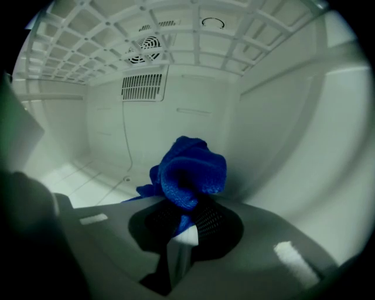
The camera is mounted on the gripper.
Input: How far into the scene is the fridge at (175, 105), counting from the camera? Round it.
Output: 6 in.
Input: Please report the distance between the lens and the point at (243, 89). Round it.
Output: 4 in.
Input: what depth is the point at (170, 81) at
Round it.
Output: 5 in.
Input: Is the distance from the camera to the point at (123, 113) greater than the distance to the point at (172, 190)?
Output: Yes.
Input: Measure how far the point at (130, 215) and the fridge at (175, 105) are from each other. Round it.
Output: 6 in.
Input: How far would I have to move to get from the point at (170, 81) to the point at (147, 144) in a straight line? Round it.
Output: 5 in.
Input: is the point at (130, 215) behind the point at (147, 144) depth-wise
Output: No.
